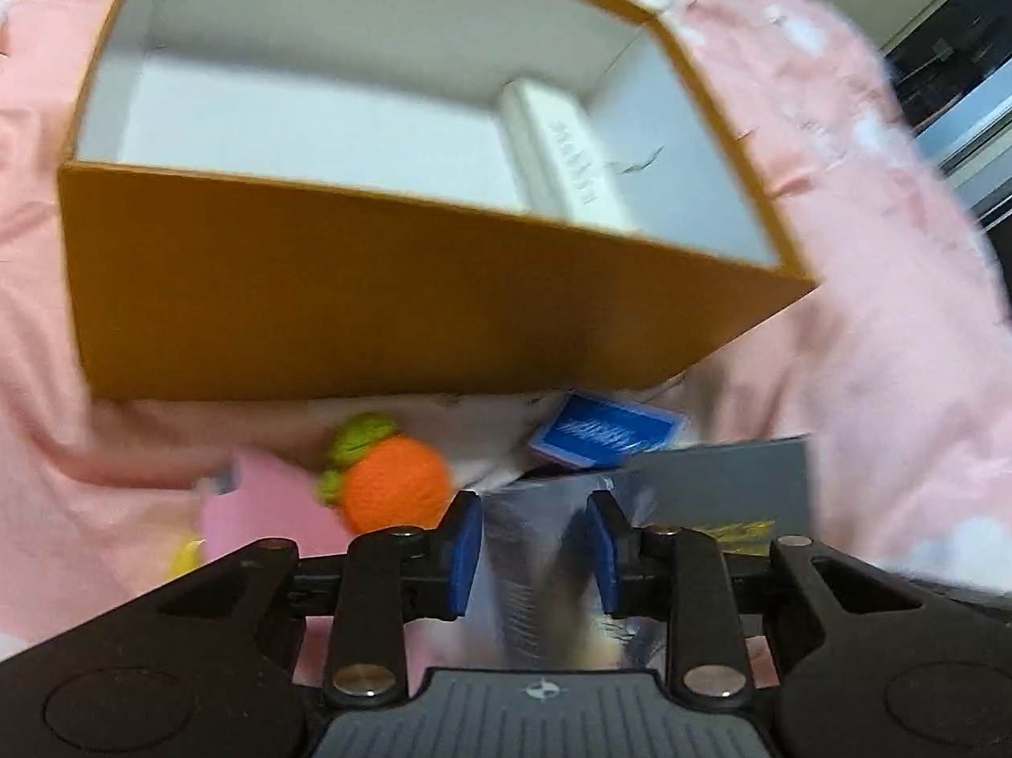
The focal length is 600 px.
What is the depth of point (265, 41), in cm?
27.0
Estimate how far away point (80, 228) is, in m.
0.100
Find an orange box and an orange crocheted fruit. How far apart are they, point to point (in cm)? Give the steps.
Orange box: pixel (296, 207), depth ≈ 12.2 cm
Orange crocheted fruit: pixel (399, 485), depth ≈ 19.6 cm
Gap across the image ≈ 7.7 cm
Depth gap = 19.6 − 12.2 = 7.4 cm
Straight-line distance = √(gap across the image² + depth gap²) = √(7.7² + 7.4²) = 10.7 cm
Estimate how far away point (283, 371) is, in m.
0.189
